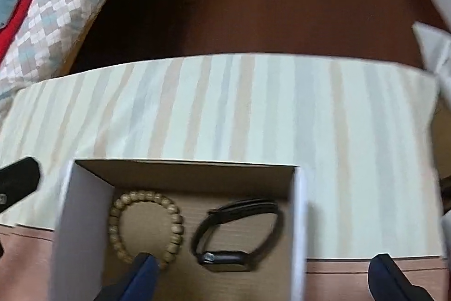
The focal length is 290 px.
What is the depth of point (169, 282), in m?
0.22
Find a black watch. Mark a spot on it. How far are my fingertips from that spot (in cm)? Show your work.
Where the fingertips would meet: at (265, 256), depth: about 12.9 cm
Black watch: at (219, 261), depth: about 19.7 cm
Ahead = object depth - fingertip depth = 19.7 - 12.9 = 6.8 cm
Right of the fingertips: about -3.2 cm
Down from the fingertips: about 2.3 cm
Straight-line distance = sqrt(ahead^2 + right^2 + down^2) = sqrt(6.8^2 + (-3.2)^2 + 2.3^2) = 7.9 cm
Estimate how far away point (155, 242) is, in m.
0.23
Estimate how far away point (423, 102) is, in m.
0.29
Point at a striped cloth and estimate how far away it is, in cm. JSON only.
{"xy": [353, 121], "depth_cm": 26.6}
